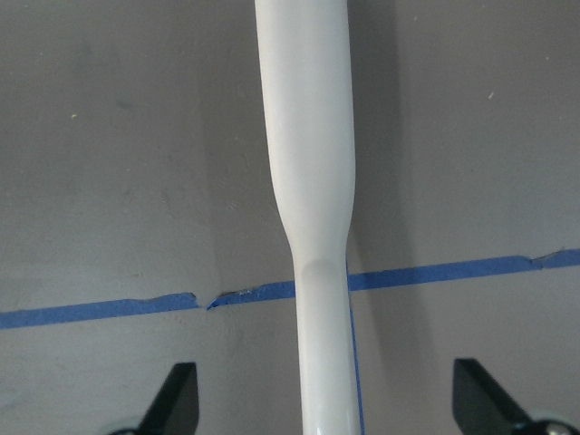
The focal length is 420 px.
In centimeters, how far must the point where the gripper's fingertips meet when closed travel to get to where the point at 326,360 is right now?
1.6

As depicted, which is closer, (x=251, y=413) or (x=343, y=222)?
(x=343, y=222)

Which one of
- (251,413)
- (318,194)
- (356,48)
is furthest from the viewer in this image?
(251,413)

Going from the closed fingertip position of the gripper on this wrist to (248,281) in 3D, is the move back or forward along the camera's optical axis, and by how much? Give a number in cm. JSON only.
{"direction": "forward", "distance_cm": 8.1}

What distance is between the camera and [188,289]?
0.793 ft

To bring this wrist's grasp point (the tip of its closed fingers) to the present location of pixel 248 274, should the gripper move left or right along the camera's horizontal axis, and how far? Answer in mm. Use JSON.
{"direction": "left", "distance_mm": 38}

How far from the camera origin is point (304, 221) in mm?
181

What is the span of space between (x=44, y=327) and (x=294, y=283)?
0.149 metres

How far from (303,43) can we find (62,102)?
0.470ft

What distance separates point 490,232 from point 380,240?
62 mm

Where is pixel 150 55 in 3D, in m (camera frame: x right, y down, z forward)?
(-0.079, -0.087, 0.228)

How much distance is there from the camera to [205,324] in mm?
244

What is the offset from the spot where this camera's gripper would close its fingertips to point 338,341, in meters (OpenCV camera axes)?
(0.007, -0.007, 0.017)

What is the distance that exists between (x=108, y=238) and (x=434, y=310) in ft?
0.628

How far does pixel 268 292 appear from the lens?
24.1 centimetres

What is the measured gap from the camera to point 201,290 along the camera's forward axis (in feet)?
0.793

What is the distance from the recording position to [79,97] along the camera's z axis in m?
0.231

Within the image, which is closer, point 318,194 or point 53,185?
point 318,194

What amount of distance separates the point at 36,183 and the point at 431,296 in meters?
0.234

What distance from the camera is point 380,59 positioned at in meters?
0.226

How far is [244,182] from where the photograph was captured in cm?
23.5

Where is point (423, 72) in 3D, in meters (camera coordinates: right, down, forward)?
(0.069, -0.077, 0.227)

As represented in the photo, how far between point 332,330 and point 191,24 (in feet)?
0.573

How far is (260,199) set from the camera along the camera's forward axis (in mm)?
236

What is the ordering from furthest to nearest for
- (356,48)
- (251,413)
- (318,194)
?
(251,413), (356,48), (318,194)

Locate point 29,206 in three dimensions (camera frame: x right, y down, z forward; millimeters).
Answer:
(-152, -5, 238)
